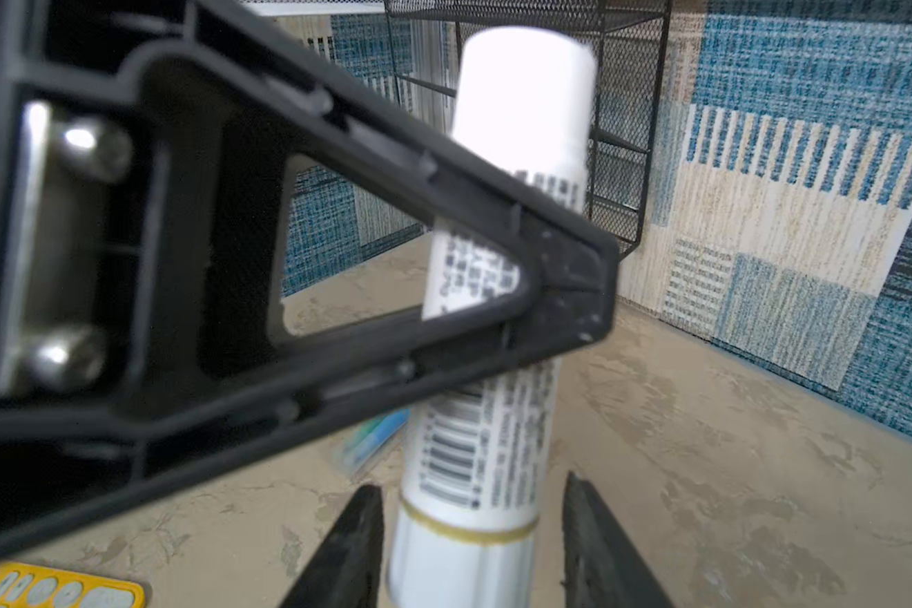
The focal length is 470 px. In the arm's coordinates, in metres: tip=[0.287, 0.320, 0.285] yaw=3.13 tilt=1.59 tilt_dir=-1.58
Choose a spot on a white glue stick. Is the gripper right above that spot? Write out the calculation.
White glue stick: pixel (480, 434)
Spot straight below the gripper: (470, 515)
Gap right in the image ≈ 0.002 m
Gap up in the image ≈ -0.011 m, after correcting for the viewing angle (in raw pixels, the point is above the landing spot)
Image right, in the arm's axes = (cos(yaw), sin(yaw)) = (cos(3.13), sin(3.13)) = (-1.000, 0.012)
Image up, in the arm's axes = (-sin(yaw), cos(yaw)) = (-0.012, -1.000)
Move = gap right × image right + gap up × image up = 0.002 × (-1.000, 0.012) + (-0.011) × (-0.012, -1.000) = (-0.002, 0.011) m
Goal = tip + move = (0.287, 0.320) + (-0.002, 0.011) = (0.285, 0.331) m
Length of the move = √((-0.002)² + 0.011²) = 0.011 m
Lined up (within 0.02 m)? 0.011 < 0.02, so yes
